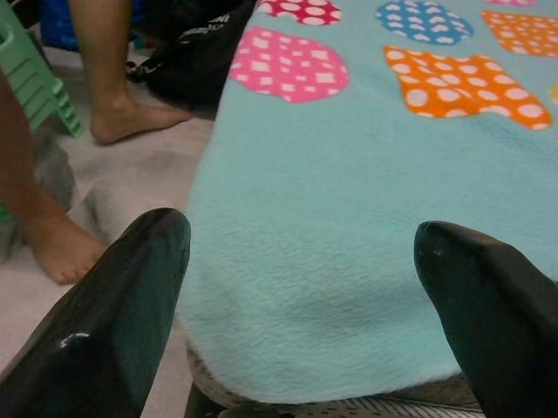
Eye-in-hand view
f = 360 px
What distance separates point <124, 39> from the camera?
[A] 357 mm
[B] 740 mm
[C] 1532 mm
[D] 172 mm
B
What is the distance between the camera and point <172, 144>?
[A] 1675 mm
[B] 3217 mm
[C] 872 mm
C
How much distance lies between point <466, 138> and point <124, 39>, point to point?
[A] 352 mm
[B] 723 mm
B
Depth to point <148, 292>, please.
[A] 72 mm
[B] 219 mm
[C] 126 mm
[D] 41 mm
A
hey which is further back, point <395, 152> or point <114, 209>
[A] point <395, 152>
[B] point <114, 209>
B
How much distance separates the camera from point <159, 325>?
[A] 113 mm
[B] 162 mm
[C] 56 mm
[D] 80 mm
D
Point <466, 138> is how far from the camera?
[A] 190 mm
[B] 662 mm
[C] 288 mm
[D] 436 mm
C
